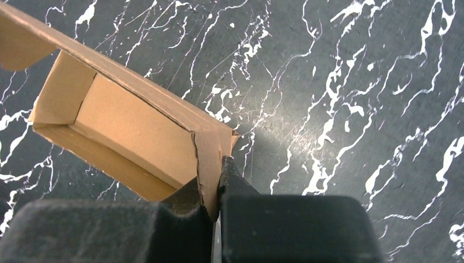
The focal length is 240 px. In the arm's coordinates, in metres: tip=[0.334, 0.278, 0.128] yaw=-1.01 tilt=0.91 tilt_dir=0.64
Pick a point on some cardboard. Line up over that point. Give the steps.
Cardboard: at (105, 113)
Going straight down, the gripper lands at: (235, 153)
Gap right in the picture: about -0.142 m
Gap up in the picture: about 0.044 m
Picture right, in the arm's axes = (cos(yaw), sin(yaw)) = (cos(-1.01), sin(-1.01)) = (0.532, -0.847)
Picture up, in the arm's axes = (-sin(yaw), cos(yaw)) = (0.847, 0.532)
Move = gap right * picture right + gap up * picture up = -0.142 * (0.532, -0.847) + 0.044 * (0.847, 0.532) = (-0.038, 0.144) m
Target = tip + move = (0.334, 0.278) + (-0.038, 0.144) = (0.296, 0.422) m
Length of the move = sqrt((-0.038)^2 + 0.144^2) = 0.149 m
Lined up already (within 0.02 m)? 0.149 >= 0.02, so no
